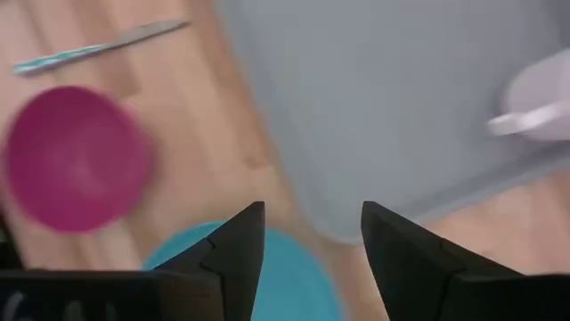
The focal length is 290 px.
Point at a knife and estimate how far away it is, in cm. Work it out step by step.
Pixel: (27, 68)
Edge pixels: (13, 72), (184, 20)
Size in the image = √((184 - 13)² + (72 - 20)²) = 179 px
True size ≈ 24.0 cm
Depth = focal length · true size / size in the image = 290 · 24.0 / 179 = 38.9 cm
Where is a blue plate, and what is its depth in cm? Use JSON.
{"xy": [297, 295], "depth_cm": 30.9}
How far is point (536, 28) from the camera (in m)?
0.29
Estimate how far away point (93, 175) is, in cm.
34.0
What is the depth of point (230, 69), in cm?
35.1
